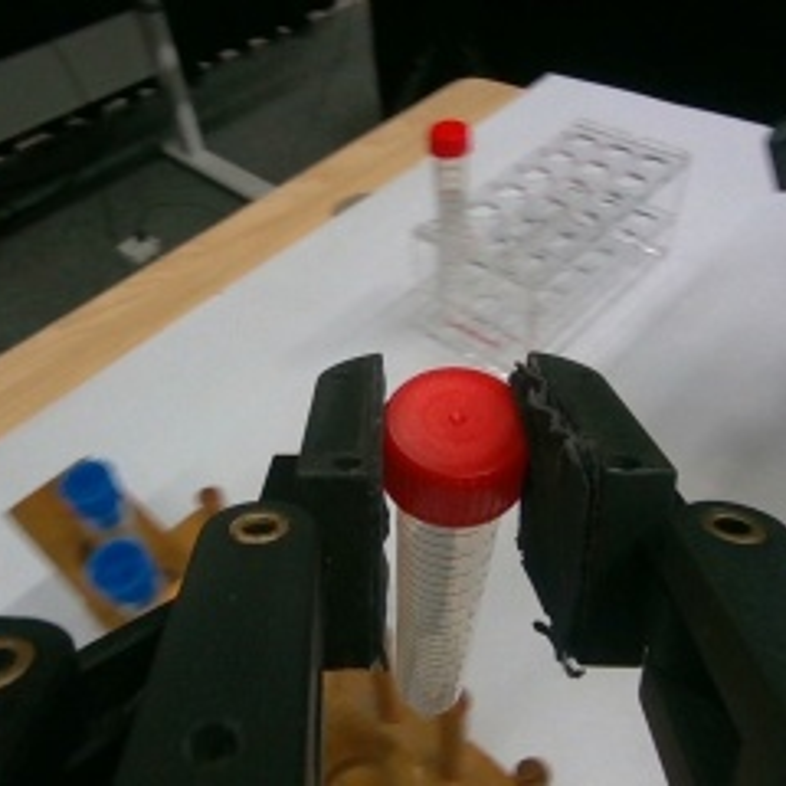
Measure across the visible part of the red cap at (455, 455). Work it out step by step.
True size ≈ 1.9 cm
Opposite edges: (455, 368), (455, 525)
Size in pixels = 525 − 368 = 157 px
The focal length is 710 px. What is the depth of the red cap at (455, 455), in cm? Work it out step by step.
Distance from the camera = focal length × true size / size in pixels = 710 × 1.9 / 157 = 8.6 cm
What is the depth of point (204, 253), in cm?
55.1
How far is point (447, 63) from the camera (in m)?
1.58
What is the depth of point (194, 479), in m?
0.37
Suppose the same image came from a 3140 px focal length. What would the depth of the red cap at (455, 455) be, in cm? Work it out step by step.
Distance from the camera = focal length × true size / size in pixels = 3140 × 1.9 / 157 = 38.0 cm
